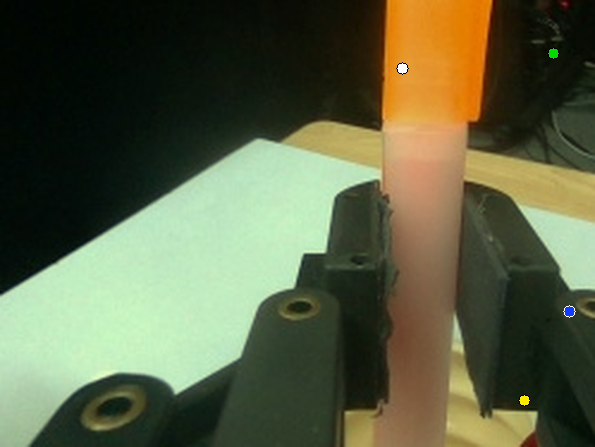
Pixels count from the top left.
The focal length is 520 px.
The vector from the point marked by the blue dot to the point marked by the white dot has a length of 4.7 centimetres.
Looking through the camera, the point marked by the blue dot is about 6.5 centimetres away.
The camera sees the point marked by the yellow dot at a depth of 7.6 centimetres.
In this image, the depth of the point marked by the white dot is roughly 8.5 centimetres.
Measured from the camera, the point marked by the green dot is 169.8 centimetres away.
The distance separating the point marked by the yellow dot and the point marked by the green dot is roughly 194.0 centimetres.
